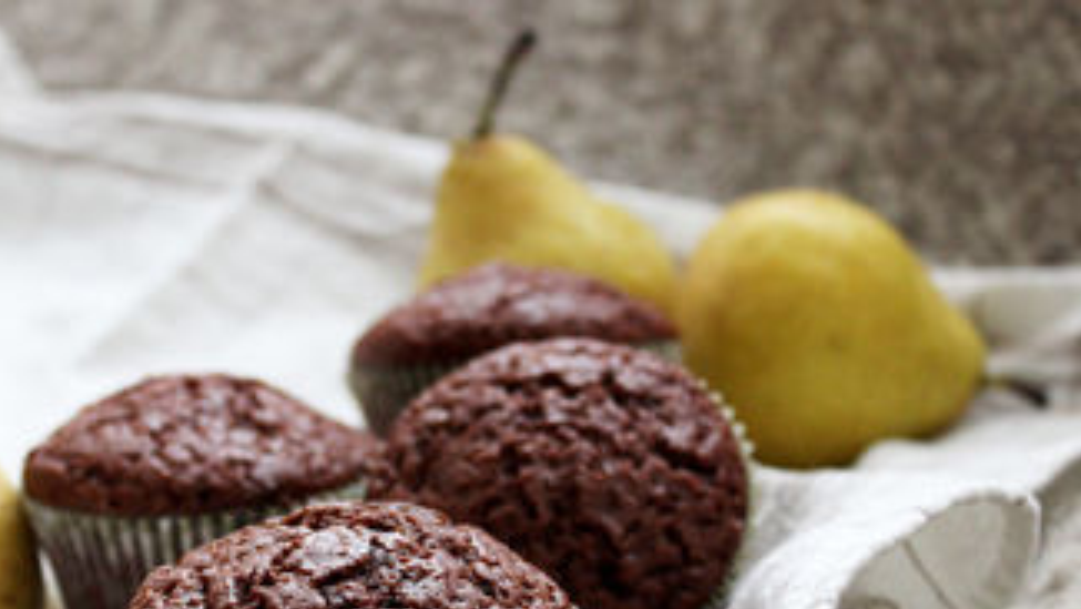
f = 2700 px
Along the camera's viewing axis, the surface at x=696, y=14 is 757 millimeters out.
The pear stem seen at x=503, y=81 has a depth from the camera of 649 millimeters.
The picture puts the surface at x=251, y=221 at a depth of 745 millimeters.
